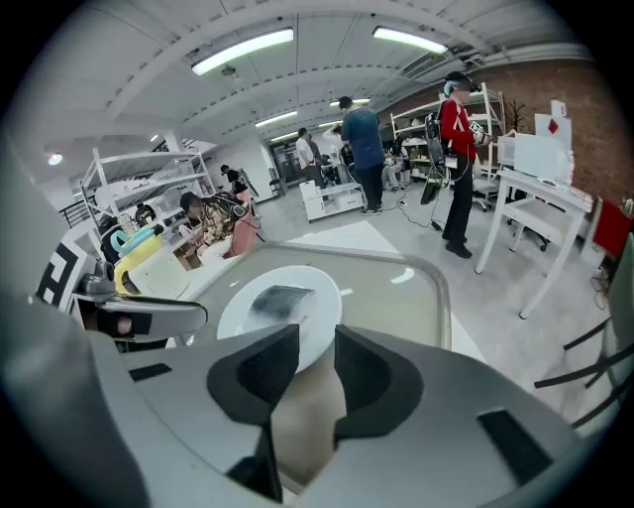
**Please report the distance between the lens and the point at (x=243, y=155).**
About 14.2 feet.

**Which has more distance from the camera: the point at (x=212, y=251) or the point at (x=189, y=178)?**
The point at (x=189, y=178).

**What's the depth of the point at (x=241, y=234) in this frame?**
About 5.1 feet.

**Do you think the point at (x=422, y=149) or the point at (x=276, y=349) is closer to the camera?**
The point at (x=276, y=349).

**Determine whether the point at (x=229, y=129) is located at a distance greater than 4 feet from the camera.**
Yes.

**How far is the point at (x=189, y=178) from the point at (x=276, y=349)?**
About 9.3 feet.

